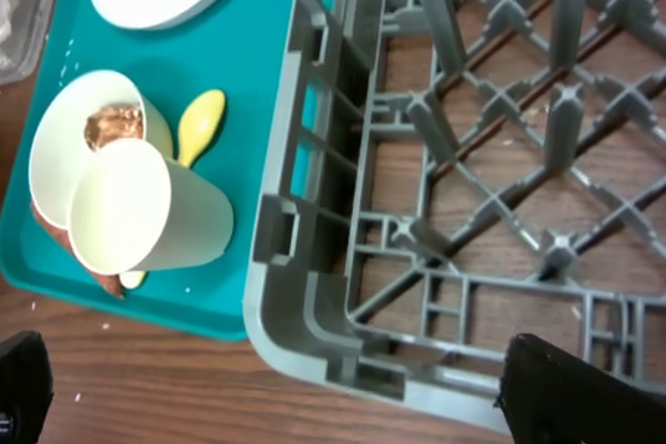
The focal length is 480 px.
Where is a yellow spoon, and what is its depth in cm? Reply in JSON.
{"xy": [202, 116], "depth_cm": 34.7}
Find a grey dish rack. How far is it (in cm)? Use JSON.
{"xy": [353, 362], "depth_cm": 19.0}
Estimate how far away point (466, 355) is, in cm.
23.8
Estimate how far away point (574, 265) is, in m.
0.23
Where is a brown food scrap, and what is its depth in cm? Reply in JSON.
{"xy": [113, 124], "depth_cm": 37.4}
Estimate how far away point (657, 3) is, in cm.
24.2
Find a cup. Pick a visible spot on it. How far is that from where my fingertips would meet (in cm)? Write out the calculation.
Where the fingertips would meet: at (274, 358), depth ≈ 9.5 cm
Cup: at (150, 216), depth ≈ 25.7 cm
Ahead = object depth - fingertip depth = 25.7 - 9.5 = 16.2 cm
Right of the fingertips ≈ -6.7 cm
Down from the fingertips ≈ -1.7 cm
Straight-line distance = √(ahead² + right² + down²) = √(16.2² + (-6.7)² + (-1.7)²) = 17.6 cm
